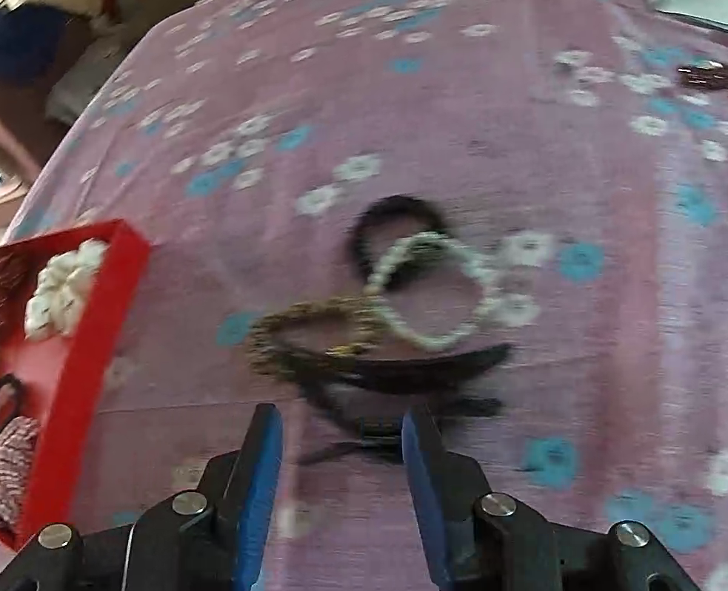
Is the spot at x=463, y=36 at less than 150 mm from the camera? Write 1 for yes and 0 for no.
0
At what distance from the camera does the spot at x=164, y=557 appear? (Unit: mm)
59 mm
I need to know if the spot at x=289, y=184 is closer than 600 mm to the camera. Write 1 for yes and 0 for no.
1
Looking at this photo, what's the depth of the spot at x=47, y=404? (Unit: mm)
262 mm
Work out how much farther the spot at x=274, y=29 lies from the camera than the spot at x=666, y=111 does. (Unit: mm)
205 mm
